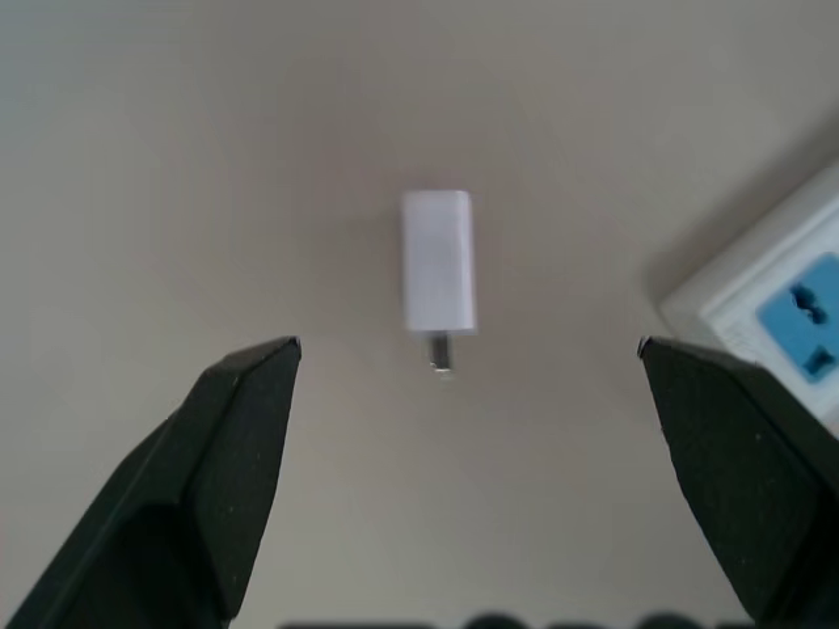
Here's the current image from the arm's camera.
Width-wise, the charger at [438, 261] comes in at 24 mm.
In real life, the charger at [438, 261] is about 68 mm long.
